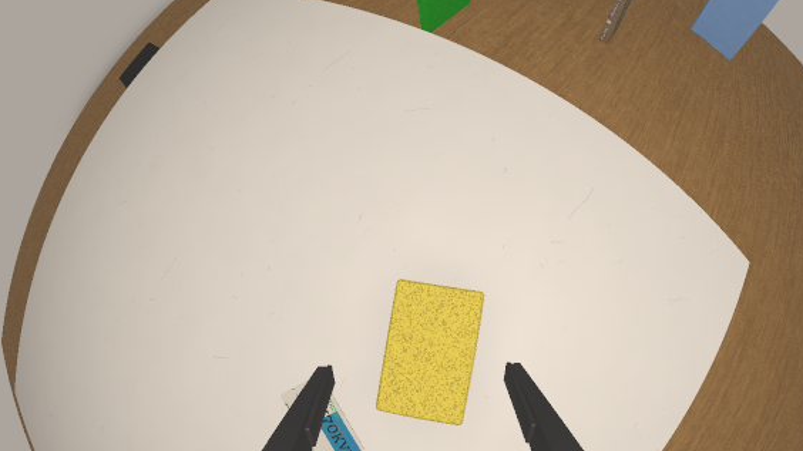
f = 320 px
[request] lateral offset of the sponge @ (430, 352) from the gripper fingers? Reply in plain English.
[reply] The sideways correction needed to align the end effector with the sponge @ (430, 352) is 1.0 centimetres to the right.
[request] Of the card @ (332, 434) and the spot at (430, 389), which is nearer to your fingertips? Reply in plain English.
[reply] Between the card @ (332, 434) and the spot at (430, 389), my fingertips are closest to the spot at (430, 389).
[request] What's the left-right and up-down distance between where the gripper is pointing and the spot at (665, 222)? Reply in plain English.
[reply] The horizontal and vertical correction to target the spot at (665, 222) is 26.8 centimetres to the right and 4.4 centimetres up.
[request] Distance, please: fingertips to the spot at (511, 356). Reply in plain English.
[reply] The spot at (511, 356) is located 16.2 centimetres from the end effector's fingertips.
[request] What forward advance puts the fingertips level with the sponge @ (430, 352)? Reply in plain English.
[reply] In the gripper's forward direction, the gap from the tips to the sponge @ (430, 352) measures 10.1 centimetres.
